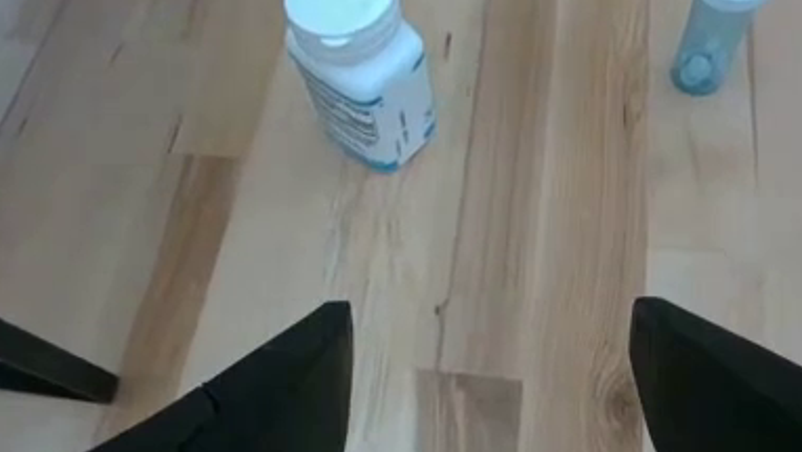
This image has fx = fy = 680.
Question: The blue bottle seen at (716,17) would end up on which side, right or left, if the picture were turned through 360°? Format: JSON
Answer: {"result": "right"}

Question: To help someone find the white bottle seen at (360,55), should I tell them to look right of the blue bottle seen at (716,17) in the image? Format: JSON
Answer: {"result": "no"}

